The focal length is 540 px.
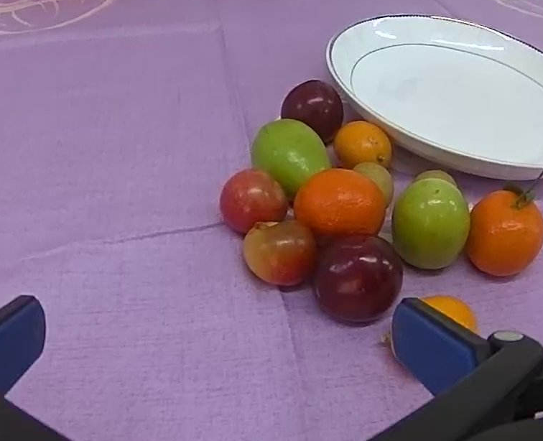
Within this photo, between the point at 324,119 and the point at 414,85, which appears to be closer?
the point at 324,119

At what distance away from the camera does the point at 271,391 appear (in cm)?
19.7

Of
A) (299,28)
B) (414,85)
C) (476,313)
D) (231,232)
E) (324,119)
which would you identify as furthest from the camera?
(299,28)

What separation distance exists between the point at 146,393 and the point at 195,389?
1.9cm

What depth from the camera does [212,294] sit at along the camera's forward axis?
231mm

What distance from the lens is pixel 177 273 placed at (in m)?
0.238

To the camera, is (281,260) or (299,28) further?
(299,28)

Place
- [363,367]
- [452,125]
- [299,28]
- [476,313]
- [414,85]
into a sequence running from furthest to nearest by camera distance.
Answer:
[299,28]
[414,85]
[452,125]
[476,313]
[363,367]

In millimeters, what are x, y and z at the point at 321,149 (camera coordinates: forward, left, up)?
(266, -25, 35)

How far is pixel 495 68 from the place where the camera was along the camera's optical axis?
0.386 metres

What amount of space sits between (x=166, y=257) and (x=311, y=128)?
113mm

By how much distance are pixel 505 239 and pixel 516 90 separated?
0.632ft

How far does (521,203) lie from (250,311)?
135 mm

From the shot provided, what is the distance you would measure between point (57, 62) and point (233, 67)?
0.142 meters

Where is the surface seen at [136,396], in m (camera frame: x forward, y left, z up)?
(0.191, 0.050, -0.067)

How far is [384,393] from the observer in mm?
198

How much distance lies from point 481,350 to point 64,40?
1.415ft

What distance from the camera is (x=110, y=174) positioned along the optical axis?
0.287 metres

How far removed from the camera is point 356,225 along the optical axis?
22.9cm

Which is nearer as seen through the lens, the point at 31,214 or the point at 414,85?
the point at 31,214

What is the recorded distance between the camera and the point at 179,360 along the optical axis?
20.4 cm

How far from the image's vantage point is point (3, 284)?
0.224 meters

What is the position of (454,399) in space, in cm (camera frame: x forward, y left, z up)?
(7.6, -2.8, -2.8)
